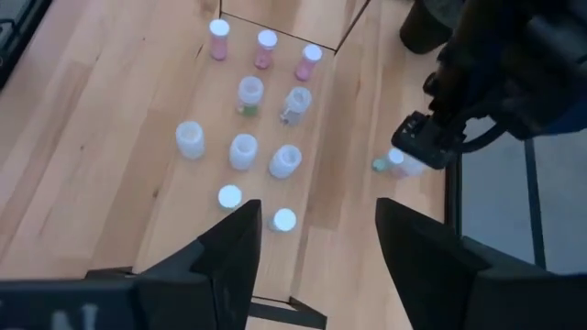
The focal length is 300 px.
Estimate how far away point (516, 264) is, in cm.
6.3
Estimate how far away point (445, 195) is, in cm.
54.0
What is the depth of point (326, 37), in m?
0.571
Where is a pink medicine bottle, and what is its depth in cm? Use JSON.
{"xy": [218, 24], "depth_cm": 40.3}
